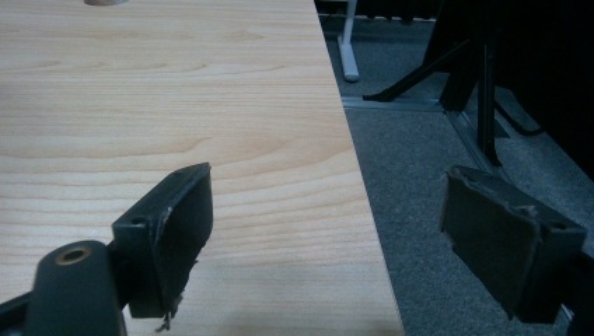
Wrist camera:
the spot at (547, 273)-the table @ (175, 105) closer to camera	The spot at (547, 273).
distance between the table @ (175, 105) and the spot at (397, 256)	78 centimetres.
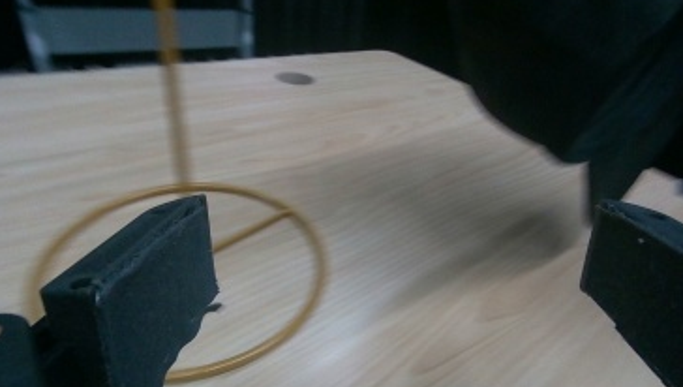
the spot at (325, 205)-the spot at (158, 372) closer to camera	The spot at (158, 372).
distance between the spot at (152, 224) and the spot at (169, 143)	31 centimetres.
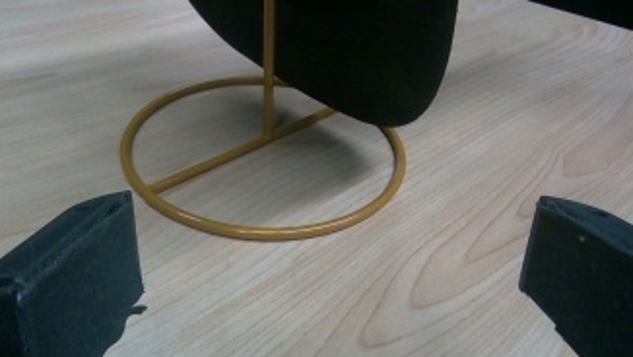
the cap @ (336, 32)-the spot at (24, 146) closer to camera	The cap @ (336, 32).
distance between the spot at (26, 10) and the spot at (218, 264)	37 centimetres.
